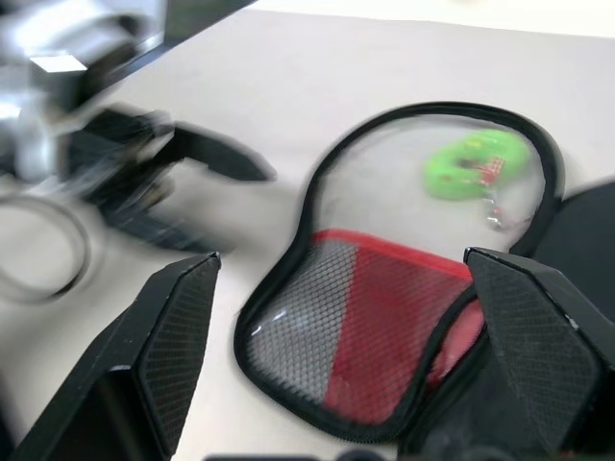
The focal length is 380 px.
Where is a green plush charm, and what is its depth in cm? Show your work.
Position in the image: (454, 173)
Endpoints: (427, 190), (523, 142)
Span in the image = √((523 - 427)² + (190 - 142)²) = 107 px
Physical span ≈ 8.7 cm
Depth = focal length × physical span / span in the image = 380 × 8.7 / 107 = 30.9 cm
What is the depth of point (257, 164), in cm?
24.3
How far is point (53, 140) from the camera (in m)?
0.210
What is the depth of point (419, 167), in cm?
31.7
